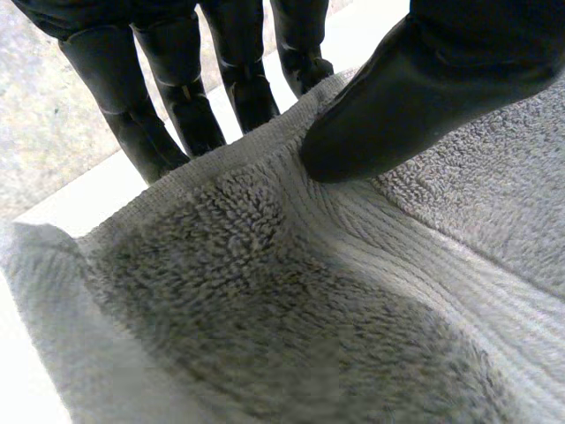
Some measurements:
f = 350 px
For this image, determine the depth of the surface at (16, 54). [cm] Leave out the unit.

48.3

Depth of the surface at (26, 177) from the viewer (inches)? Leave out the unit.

20.8

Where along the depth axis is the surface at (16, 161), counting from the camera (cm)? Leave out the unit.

51.4

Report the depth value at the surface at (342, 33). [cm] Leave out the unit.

62.0

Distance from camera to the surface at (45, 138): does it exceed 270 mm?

yes

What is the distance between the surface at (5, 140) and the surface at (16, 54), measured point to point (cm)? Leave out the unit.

12.3

